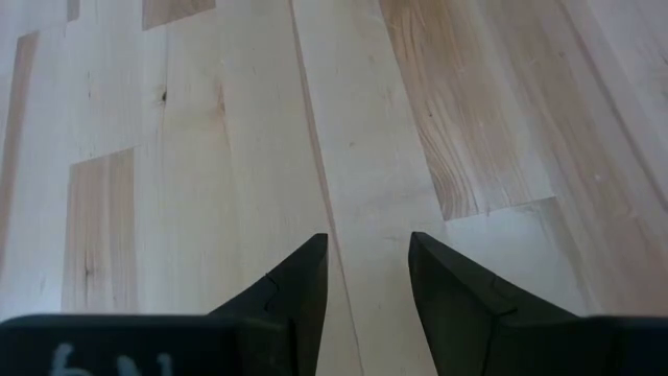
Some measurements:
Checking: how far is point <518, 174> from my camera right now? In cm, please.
13.5 centimeters.
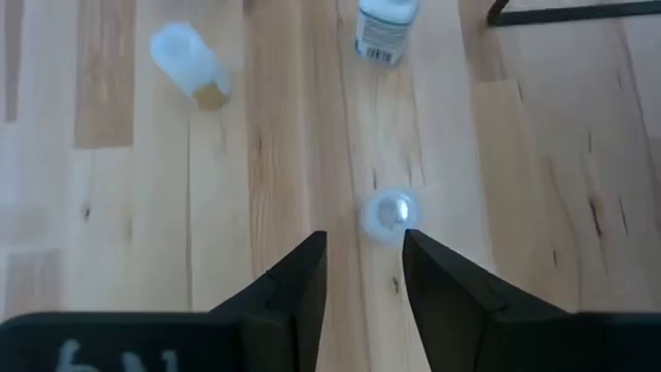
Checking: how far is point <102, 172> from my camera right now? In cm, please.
25.1 centimeters.
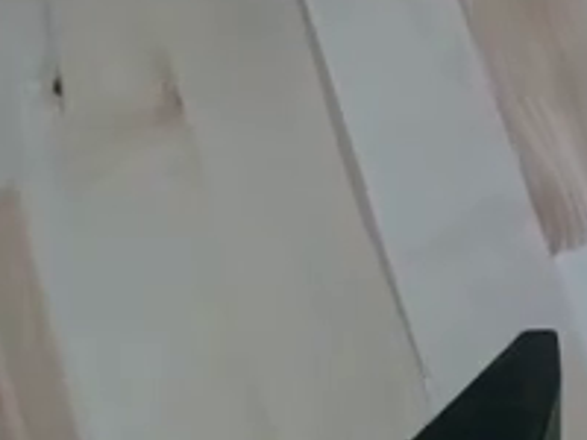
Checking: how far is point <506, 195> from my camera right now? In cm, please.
26.7 centimeters.
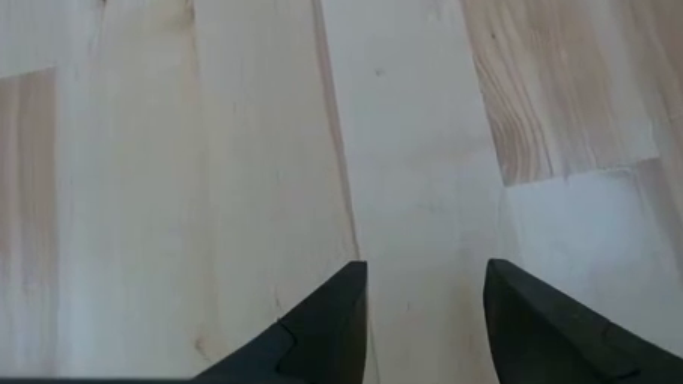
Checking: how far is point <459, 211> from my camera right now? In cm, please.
13.6 centimeters.
